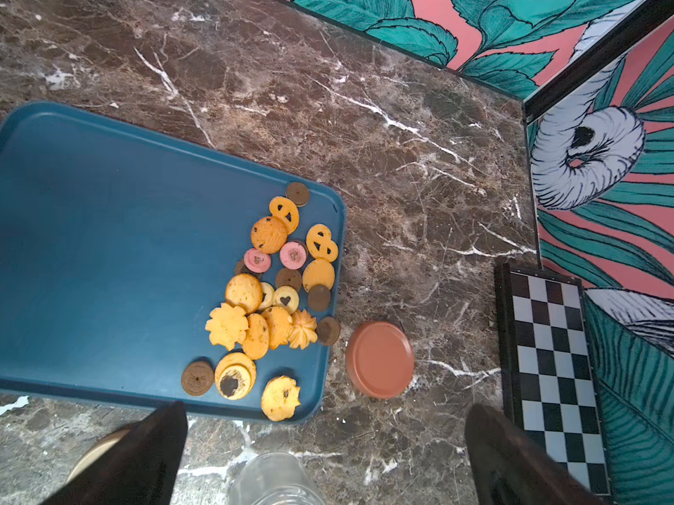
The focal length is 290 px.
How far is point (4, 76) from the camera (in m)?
0.320
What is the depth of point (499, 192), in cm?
49.6
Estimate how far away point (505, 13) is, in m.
0.484
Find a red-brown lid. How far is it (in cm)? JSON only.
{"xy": [381, 359], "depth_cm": 34.1}
